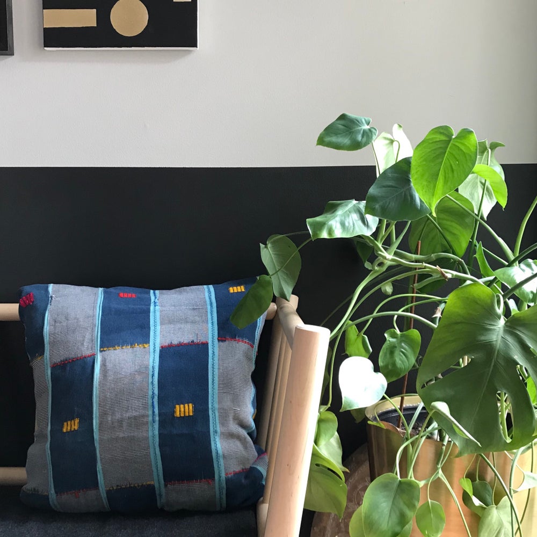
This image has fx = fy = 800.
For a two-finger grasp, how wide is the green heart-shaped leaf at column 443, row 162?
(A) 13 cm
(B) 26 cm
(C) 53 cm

A

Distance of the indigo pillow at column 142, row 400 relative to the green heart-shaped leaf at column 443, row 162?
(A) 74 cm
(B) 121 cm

A

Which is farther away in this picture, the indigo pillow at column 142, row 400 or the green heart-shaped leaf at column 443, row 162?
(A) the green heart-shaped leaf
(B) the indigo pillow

B

